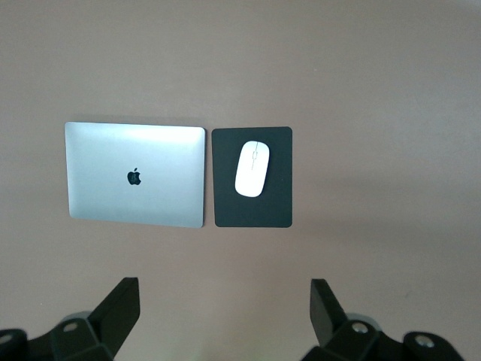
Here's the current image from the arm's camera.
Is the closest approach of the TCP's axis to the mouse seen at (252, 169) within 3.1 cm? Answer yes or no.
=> no
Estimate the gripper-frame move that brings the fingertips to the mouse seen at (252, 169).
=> 2.8 cm right, then 5.3 cm up, then 42.5 cm forward
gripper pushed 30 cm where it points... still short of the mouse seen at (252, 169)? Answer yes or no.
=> yes
